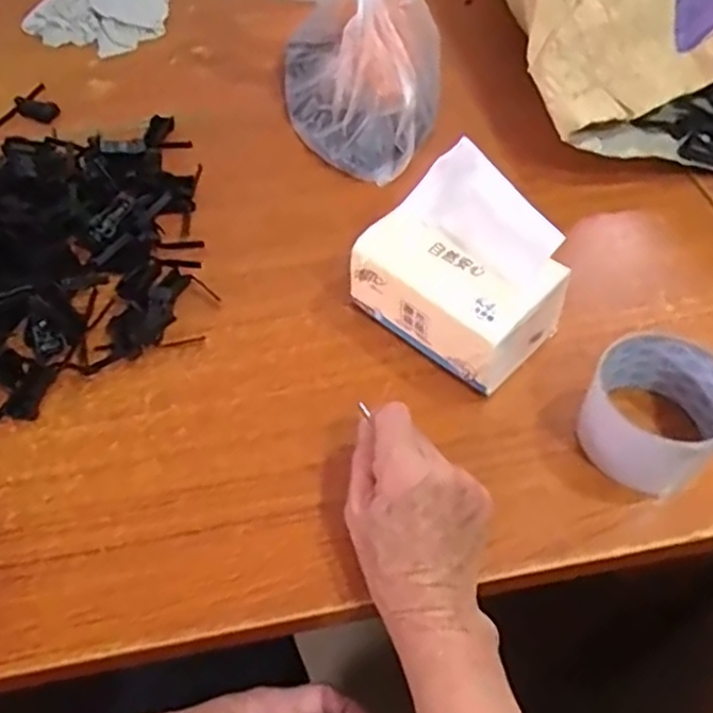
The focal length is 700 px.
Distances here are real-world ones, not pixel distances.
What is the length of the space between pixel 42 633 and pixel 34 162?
38.1 centimetres

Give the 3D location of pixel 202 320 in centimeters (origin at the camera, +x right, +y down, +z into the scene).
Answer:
(-12.1, -2.8, 54.6)

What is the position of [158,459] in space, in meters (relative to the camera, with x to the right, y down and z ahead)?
(-0.138, 0.071, 0.485)

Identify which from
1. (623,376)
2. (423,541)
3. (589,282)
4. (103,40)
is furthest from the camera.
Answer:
(103,40)

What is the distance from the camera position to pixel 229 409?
508mm

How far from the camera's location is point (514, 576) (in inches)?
17.27

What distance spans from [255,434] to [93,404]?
123 mm

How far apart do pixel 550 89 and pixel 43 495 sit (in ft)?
1.676

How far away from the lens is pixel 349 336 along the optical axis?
545 millimetres

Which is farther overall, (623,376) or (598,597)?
(598,597)

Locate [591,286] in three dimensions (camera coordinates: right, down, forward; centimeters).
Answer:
(18.4, -5.6, 56.3)

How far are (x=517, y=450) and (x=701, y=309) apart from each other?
0.196 meters

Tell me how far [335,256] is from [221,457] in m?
0.202

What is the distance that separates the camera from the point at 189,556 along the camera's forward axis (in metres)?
0.443

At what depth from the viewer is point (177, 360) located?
52.9 centimetres

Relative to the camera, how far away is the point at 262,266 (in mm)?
588

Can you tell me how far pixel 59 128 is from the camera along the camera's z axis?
27.51 inches

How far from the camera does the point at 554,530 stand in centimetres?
45.2

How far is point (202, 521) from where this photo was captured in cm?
45.8

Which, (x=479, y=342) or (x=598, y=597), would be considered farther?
(x=598, y=597)

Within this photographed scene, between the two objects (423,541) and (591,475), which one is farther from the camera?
(591,475)

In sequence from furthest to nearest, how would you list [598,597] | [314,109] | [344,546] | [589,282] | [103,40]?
[598,597] > [103,40] > [314,109] > [589,282] > [344,546]

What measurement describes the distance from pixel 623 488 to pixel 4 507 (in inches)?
15.89
